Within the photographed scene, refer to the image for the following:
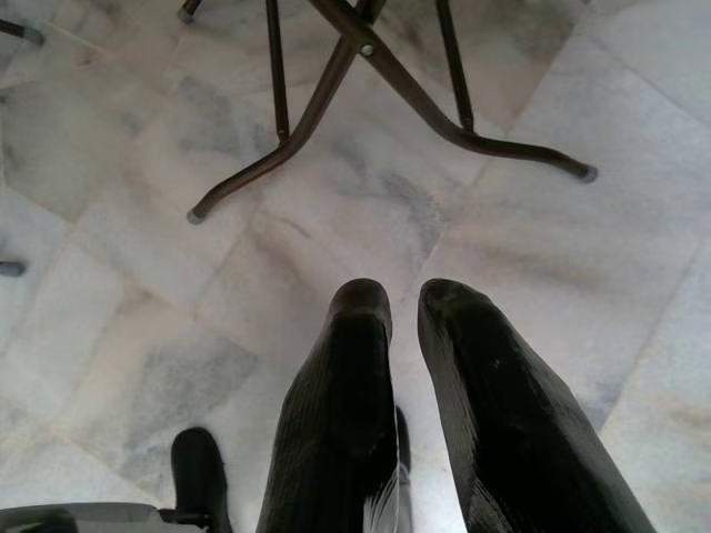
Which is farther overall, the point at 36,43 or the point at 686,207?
the point at 36,43

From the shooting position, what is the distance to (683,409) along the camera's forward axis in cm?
61.8

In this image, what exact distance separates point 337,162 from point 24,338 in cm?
58.4

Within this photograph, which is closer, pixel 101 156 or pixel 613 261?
pixel 613 261

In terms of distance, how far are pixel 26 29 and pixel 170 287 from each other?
0.63m

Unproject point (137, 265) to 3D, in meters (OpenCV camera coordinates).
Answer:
(-0.359, 0.003, 0.735)

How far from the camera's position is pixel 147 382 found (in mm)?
685

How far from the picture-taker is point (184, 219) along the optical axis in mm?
748

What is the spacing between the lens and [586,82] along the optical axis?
739 millimetres

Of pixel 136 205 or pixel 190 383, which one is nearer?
pixel 190 383

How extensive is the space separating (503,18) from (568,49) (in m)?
0.12

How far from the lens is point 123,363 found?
0.70 m

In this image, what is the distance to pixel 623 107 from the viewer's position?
2.371ft

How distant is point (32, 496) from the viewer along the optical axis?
669 millimetres

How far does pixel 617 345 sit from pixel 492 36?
1.801 ft

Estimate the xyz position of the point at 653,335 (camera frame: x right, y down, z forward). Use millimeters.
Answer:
(425, 102, 640)

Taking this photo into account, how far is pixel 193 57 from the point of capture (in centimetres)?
84.6
